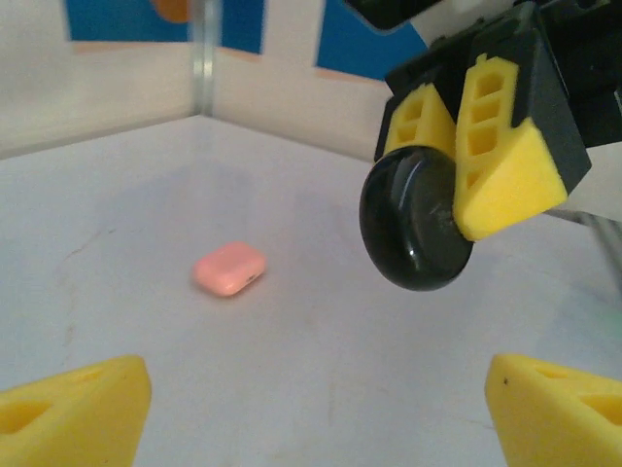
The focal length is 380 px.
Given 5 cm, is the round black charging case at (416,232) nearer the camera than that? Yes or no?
no
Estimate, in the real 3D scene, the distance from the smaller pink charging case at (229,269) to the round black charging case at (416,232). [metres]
0.219 m
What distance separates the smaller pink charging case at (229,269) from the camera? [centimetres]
30.8 cm
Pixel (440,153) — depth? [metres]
0.129 m
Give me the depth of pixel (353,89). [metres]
0.677 m
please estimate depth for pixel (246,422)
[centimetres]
21.8 cm
